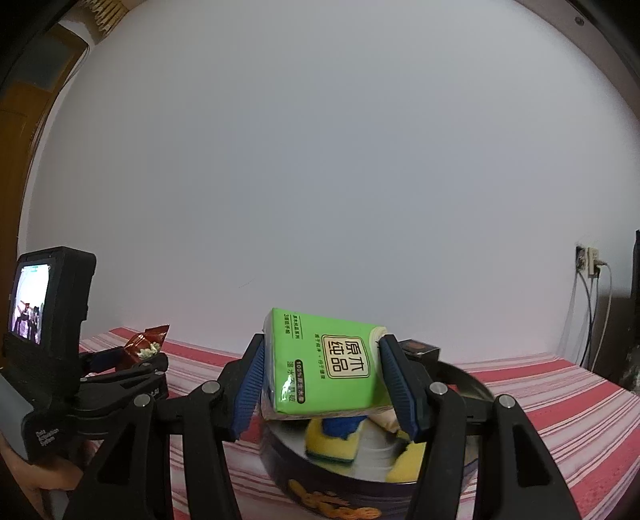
the spot at x=195, y=144 depth value ... 424 mm.
the spot at x=373, y=331 vs the spot at x=422, y=76 farther ... The spot at x=422, y=76.
the spot at x=422, y=76 / the spot at x=397, y=69 distance ... 60 mm.
distance camera to the spot at x=477, y=349 ... 447 mm.
lens-to-spot at x=528, y=245 distance ... 423 mm.
point-to-point distance the spot at x=181, y=103–the spot at x=477, y=349 ... 889 mm.
